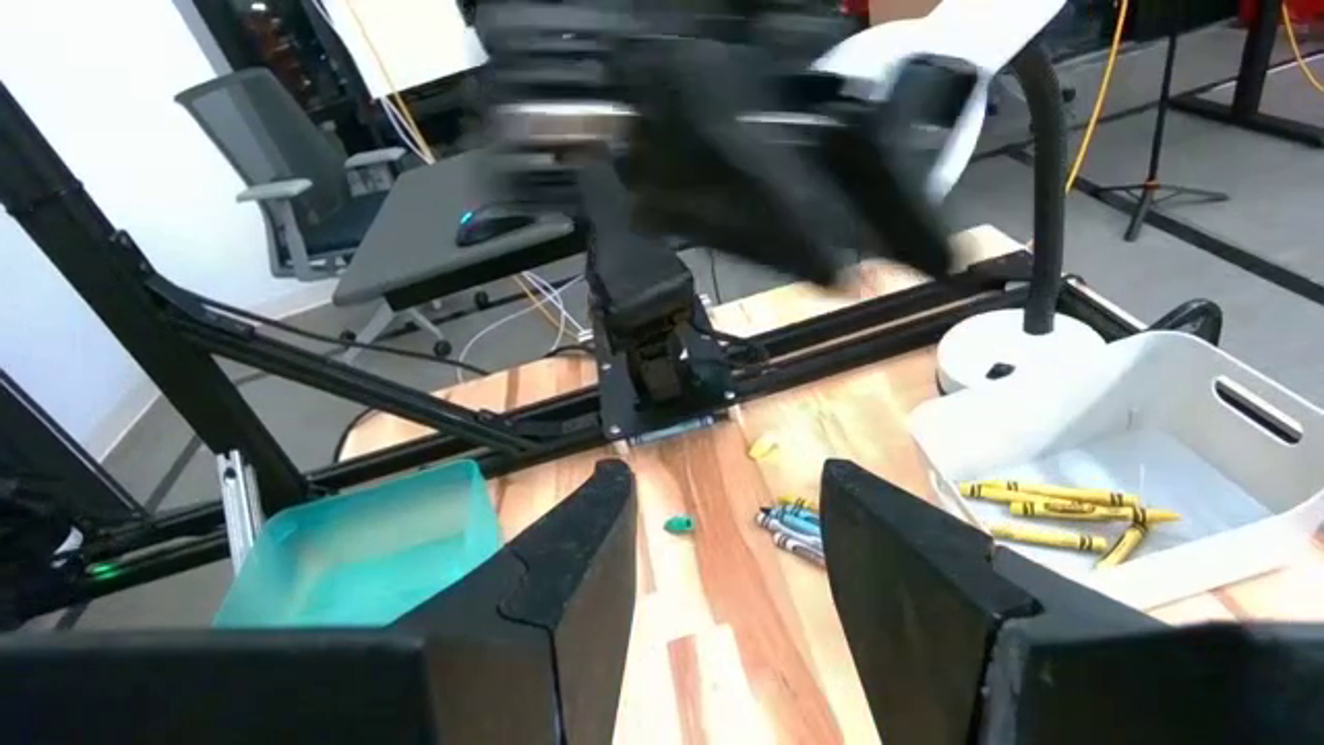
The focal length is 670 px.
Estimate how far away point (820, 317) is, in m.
0.672
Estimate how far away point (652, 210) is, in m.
0.204
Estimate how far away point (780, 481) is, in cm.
52.8
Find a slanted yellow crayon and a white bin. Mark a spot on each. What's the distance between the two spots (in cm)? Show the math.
Slanted yellow crayon: at (1101, 497), depth ≈ 42.9 cm
White bin: at (1161, 423), depth ≈ 45.4 cm
Offset across the image ≈ 7.4 cm
Depth offset = 45.4 − 42.9 = 2.5 cm
Straight-line distance = √(offset across the image² + depth offset²) = √(7.4² + 2.5²) = 7.8 cm
